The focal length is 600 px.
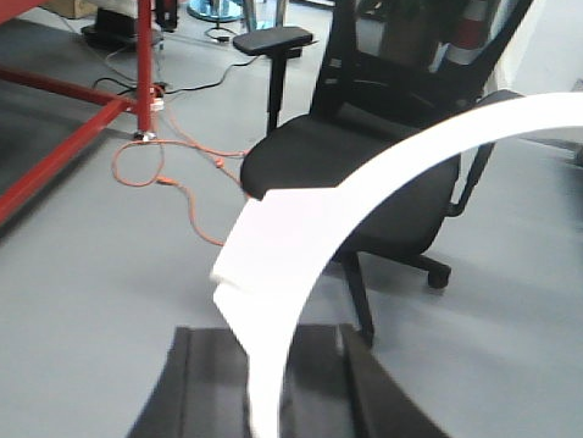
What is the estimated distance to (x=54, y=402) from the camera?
53.47 inches

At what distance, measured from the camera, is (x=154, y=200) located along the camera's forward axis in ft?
6.545

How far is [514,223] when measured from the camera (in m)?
2.221

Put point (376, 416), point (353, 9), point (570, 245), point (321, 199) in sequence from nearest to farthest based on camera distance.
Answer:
1. point (376, 416)
2. point (321, 199)
3. point (353, 9)
4. point (570, 245)

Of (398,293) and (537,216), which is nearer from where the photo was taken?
(398,293)

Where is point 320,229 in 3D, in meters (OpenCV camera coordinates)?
(0.006, 0.002, 0.116)

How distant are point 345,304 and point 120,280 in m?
0.650

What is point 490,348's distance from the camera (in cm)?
171.3

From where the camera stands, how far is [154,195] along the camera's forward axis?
6.623 ft

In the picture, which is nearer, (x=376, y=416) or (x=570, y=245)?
(x=376, y=416)

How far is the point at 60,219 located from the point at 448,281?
120.9cm

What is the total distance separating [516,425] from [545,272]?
2.147ft

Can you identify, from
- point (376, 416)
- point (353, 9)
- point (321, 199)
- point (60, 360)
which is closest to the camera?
point (376, 416)

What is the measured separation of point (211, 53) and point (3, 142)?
1237 mm

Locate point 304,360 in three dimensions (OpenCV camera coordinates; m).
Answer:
(0.002, 0.023, 0.100)

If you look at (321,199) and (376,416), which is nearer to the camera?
(376,416)

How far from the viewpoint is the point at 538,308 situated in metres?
1.875

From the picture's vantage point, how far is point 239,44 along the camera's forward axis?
1434 millimetres

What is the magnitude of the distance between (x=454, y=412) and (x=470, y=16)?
3.301ft

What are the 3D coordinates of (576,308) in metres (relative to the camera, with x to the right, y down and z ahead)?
(0.870, 0.272, 1.902)

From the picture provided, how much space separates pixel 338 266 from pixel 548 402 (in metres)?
0.665

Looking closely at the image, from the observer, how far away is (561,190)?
2.450 meters

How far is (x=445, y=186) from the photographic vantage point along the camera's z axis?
1.569m
